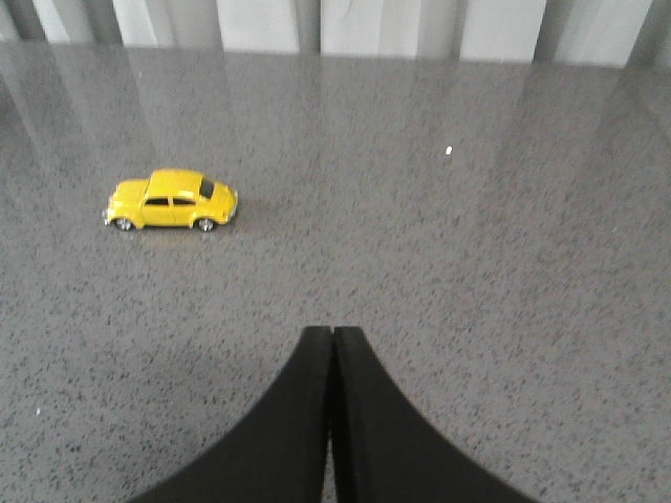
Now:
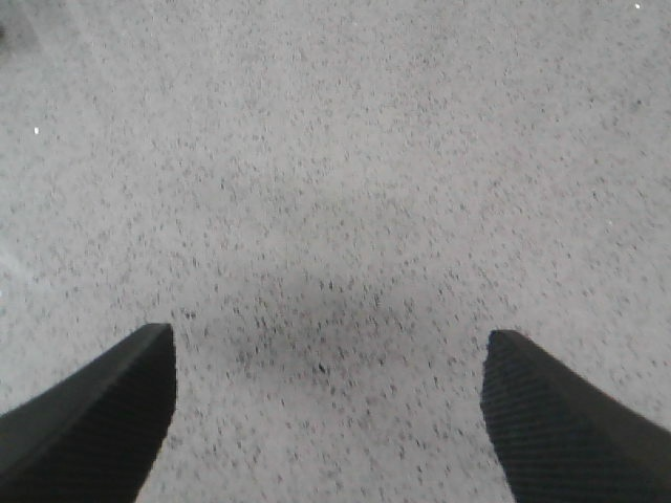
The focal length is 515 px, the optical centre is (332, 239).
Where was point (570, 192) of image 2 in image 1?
[414, 293]
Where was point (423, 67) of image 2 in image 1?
[287, 207]
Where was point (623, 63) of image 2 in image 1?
[443, 191]
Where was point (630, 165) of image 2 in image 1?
[458, 266]
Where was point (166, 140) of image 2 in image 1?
[54, 290]
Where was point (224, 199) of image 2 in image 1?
[110, 335]
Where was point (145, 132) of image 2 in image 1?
[34, 284]
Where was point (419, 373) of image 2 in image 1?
hidden
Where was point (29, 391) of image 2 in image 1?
out of view
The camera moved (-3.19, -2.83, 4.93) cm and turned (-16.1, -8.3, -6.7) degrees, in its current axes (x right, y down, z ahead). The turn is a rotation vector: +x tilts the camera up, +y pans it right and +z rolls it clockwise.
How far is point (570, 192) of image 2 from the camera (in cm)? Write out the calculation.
Same point in image 1: (414, 293)
Lens distortion: small
Corrected for the turn = (414, 293) rotated by (16.1, 8.3, 6.7) degrees = (496, 161)
Shift in x = 496 - 570 = -74 px
Pixels from centre = 496 - 332 = 164 px
Depth = (focal length × move right - pixels from centre × move ahead) / shift = (515 × (-3.19) - 164 × 4.93) / (-74) = (-1642.85 - 808.52) / (-74) = -2451.37 / (-74) = 33.1 cm
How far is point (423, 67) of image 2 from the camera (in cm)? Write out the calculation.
Same point in image 1: (287, 207)
Lens distortion: small
Corrected for the turn = (287, 207) rotated by (16.1, 8.3, 6.7) degrees = (375, 54)
Shift in x = 375 - 423 = -48 px
Pixels from centre = 375 - 332 = 43 px
Depth = (focal length × move right - pixels from centre × move ahead) / shift = (515 × (-3.19) - 43 × 4.93) / (-48) = (-1642.85 - 211.99) / (-48) = -1854.84 / (-48) = 38.6 cm
